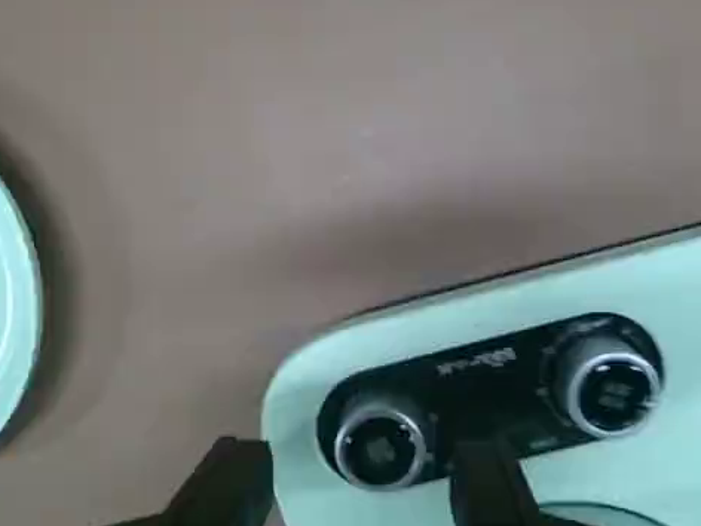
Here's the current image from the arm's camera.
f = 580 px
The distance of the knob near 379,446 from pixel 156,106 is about 18.3 cm.
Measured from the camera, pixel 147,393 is 29.1 cm away.
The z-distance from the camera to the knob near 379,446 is 20.2 cm.
